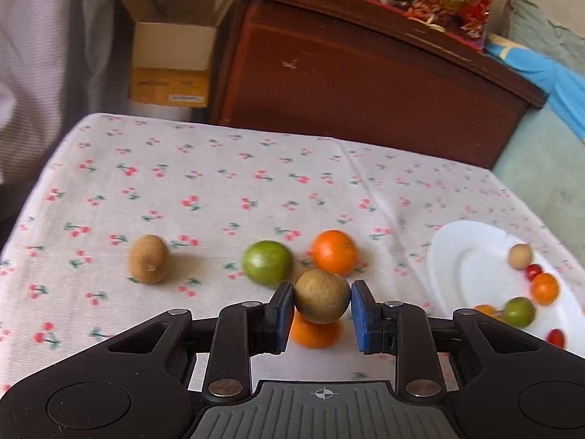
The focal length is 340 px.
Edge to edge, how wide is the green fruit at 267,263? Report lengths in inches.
1.3in, roughly.
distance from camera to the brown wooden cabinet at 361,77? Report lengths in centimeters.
The camera is 38.3cm from the brown wooden cabinet at 361,77.
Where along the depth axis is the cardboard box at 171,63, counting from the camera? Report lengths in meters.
The camera is 0.426m from the cardboard box at 171,63.
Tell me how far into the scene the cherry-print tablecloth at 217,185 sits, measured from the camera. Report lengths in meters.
That's 0.269m.
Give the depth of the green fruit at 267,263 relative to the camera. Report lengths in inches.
I'd estimate 7.7in.
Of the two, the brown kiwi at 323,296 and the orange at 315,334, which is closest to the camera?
It looks like the brown kiwi is nearer.
